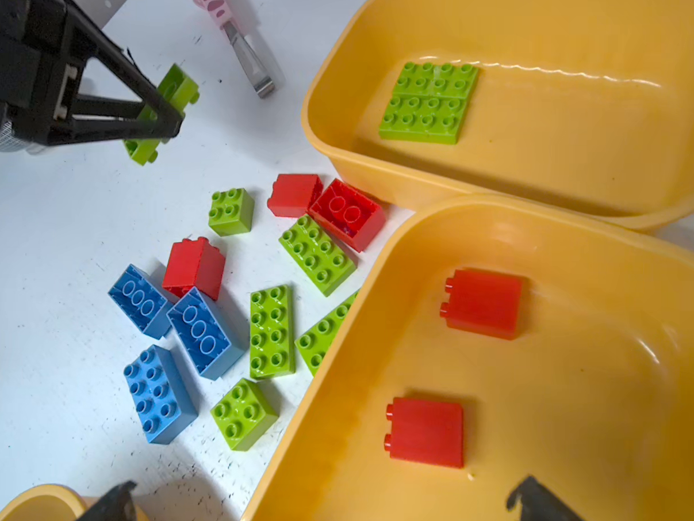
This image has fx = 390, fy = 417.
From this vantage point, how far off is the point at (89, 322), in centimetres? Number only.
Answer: 35.4
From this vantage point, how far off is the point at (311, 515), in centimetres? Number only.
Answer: 22.0
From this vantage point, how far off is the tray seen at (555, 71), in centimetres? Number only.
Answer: 30.8
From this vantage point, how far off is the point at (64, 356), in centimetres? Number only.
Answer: 34.7
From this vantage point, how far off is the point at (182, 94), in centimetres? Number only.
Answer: 25.5
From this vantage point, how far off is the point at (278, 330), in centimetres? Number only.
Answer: 27.7
